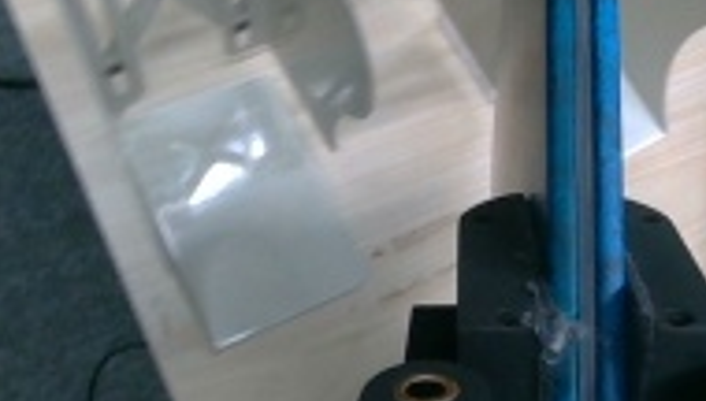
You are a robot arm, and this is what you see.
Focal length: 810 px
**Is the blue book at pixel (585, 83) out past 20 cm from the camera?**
Nope.

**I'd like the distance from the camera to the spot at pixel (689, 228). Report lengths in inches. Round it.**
Around 18 in.

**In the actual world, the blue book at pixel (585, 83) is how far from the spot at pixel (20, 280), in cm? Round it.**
Around 109 cm.

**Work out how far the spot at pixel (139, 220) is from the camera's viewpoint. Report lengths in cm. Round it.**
Around 43 cm.

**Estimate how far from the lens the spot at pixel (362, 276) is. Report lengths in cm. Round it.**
Around 42 cm.

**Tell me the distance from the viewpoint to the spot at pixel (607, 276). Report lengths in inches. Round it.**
Around 3 in.

